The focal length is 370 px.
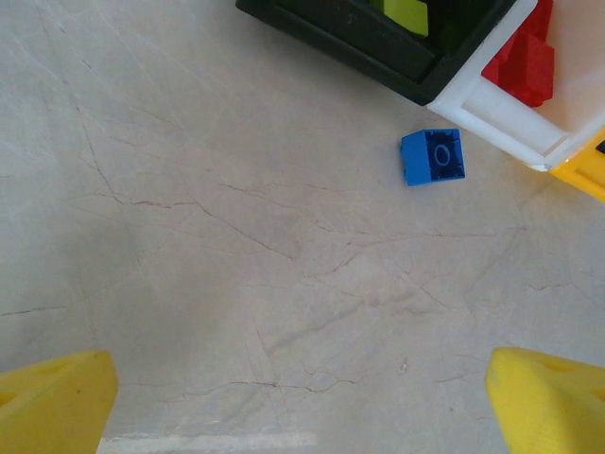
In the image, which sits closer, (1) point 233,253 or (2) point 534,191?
(1) point 233,253

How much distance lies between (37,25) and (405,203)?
0.211 m

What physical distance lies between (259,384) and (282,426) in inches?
1.07

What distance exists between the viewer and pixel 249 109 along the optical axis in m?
0.195

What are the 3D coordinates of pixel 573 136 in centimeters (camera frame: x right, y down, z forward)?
(18.6, -6.2, 24.7)

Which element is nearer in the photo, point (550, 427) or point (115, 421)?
point (550, 427)

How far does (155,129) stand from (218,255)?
67 mm

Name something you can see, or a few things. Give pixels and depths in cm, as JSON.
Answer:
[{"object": "table", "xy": [189, 236], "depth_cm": 17.9}]

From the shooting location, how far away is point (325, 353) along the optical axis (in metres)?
0.210

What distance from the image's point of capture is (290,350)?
200 mm

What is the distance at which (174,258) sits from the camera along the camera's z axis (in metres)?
0.175

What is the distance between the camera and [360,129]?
228 mm

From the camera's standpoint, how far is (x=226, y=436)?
0.182 metres

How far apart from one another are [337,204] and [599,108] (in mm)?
186

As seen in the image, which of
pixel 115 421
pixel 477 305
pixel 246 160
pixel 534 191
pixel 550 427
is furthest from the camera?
pixel 534 191

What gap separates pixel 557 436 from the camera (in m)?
0.070

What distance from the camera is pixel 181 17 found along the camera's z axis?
7.12 inches

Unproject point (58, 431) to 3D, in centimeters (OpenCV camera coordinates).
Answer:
(-4.7, 4.0, 7.3)
